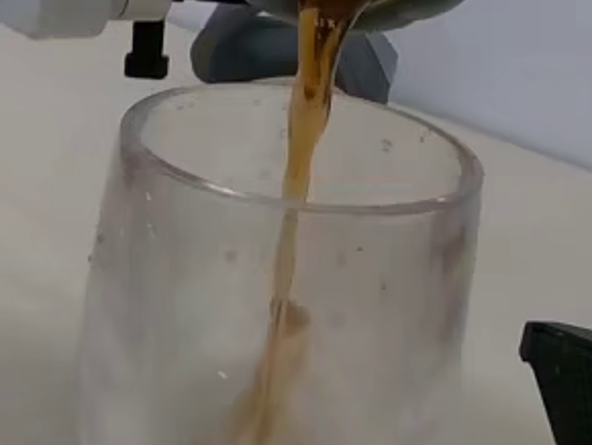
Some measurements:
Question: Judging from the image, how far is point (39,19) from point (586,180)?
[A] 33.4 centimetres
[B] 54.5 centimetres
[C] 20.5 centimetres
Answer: [B]

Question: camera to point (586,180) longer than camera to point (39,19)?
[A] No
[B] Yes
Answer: [B]

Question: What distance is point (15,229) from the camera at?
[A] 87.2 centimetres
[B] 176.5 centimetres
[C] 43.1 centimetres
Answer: [C]

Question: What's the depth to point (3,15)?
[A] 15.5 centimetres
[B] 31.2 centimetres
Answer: [A]

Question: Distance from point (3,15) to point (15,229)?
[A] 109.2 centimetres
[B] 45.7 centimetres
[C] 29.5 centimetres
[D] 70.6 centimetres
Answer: [C]

